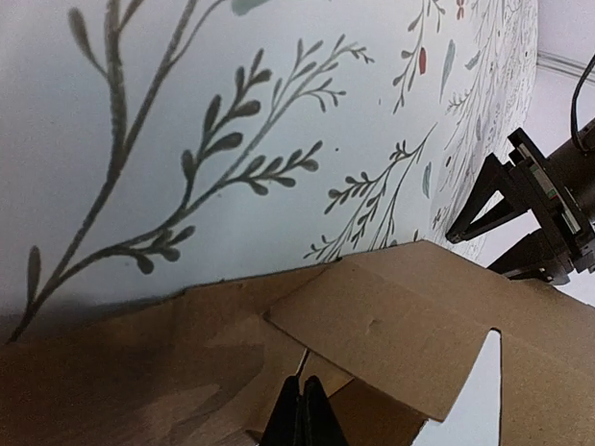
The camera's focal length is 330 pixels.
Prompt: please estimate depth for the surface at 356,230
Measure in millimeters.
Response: About 120 millimetres

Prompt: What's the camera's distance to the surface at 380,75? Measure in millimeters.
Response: About 94 millimetres

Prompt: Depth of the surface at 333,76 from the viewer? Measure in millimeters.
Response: About 78 millimetres

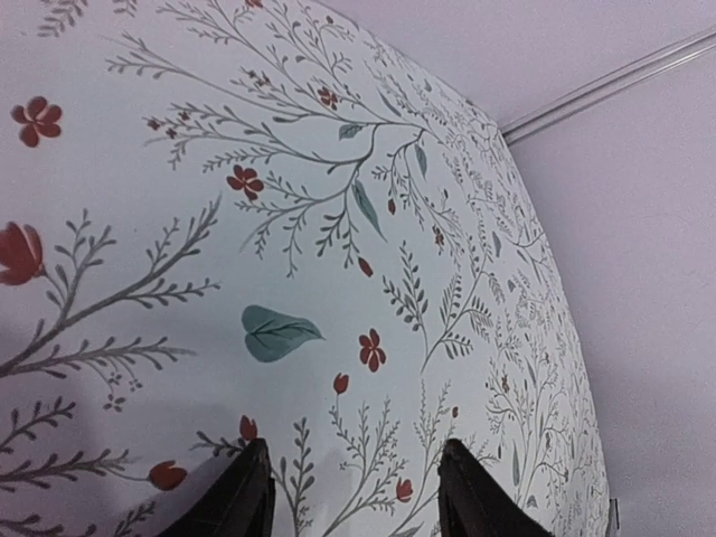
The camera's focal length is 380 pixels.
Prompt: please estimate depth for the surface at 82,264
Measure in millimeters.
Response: About 78 millimetres

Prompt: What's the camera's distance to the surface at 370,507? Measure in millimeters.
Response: About 120 millimetres

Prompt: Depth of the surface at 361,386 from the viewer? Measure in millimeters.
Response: About 139 millimetres

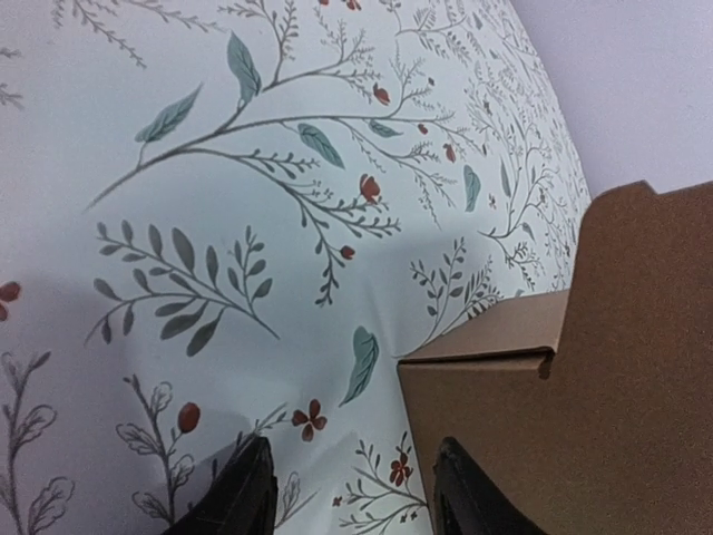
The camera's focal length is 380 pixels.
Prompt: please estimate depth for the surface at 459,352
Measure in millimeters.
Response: About 119 millimetres

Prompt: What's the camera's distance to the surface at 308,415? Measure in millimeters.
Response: About 109 millimetres

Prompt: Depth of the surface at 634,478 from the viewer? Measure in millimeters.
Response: About 65 millimetres

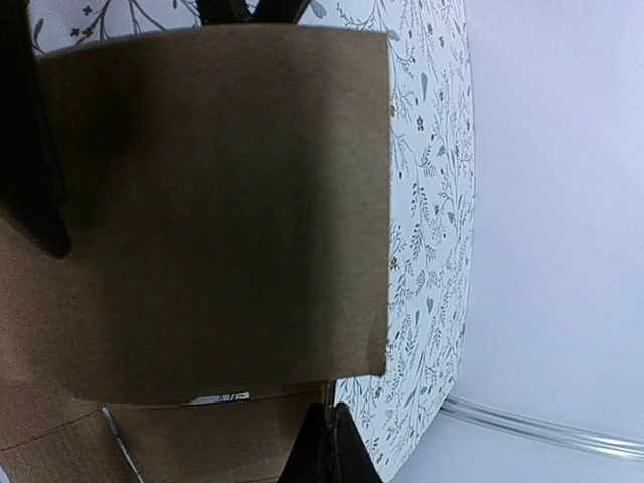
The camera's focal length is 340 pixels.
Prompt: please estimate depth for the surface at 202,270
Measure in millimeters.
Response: About 52 millimetres

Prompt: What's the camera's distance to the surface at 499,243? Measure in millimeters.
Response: About 522 millimetres

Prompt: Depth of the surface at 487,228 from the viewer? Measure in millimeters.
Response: About 529 millimetres

